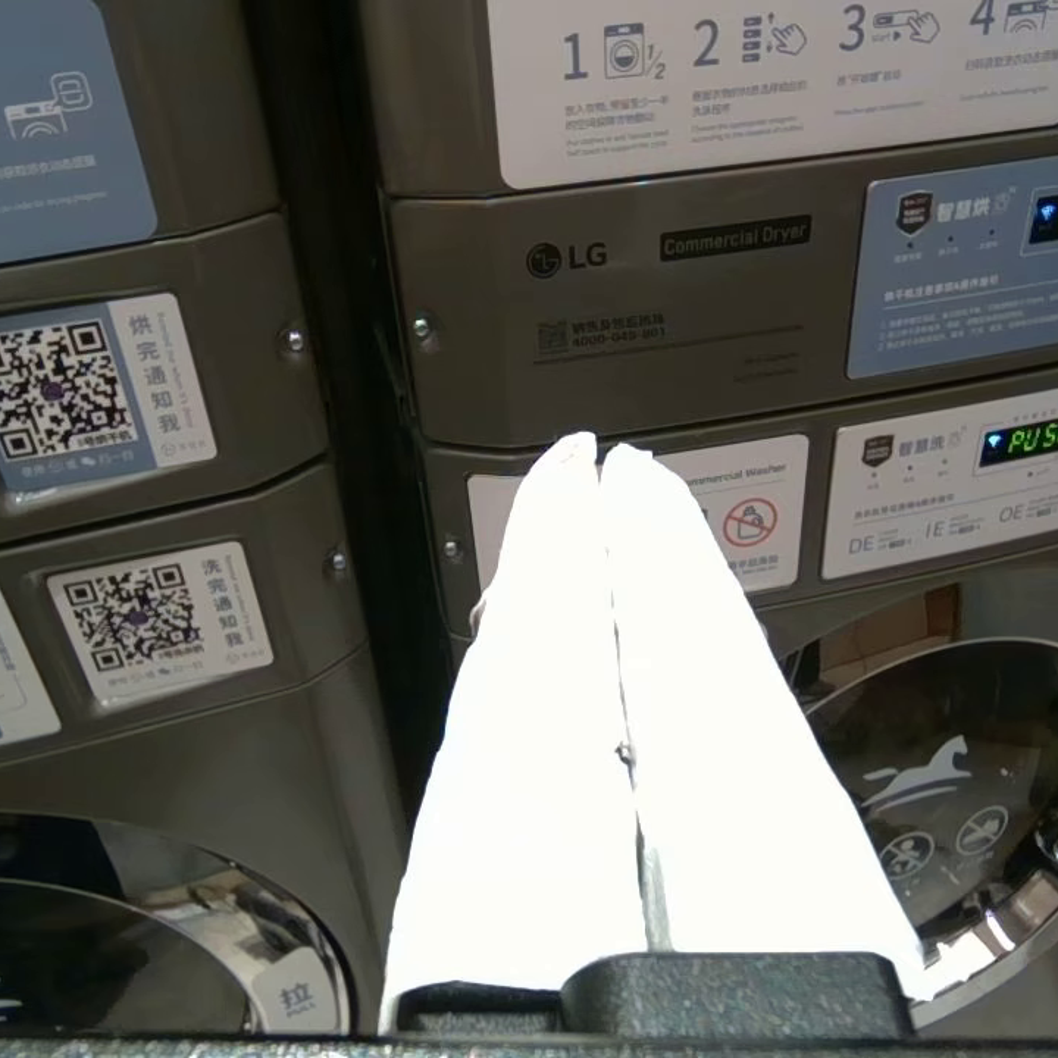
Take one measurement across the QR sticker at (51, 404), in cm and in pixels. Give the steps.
Actual size ~ 6.1 cm
Edges: (37, 326), (61, 455)
Size in the image = sqrt((61 - 37)**2 + (455 - 326)**2) = 131 px
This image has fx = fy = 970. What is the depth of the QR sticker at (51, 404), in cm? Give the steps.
Distance = focal length * actual size / size in the image = 970 * 6.1 / 131 = 45.2 cm
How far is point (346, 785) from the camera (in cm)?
63.2
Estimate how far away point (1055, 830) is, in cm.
86.0
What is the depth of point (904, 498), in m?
0.58
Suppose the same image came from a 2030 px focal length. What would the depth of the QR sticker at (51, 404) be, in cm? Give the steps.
Distance = focal length * actual size / size in the image = 2030 * 6.1 / 131 = 94.5 cm
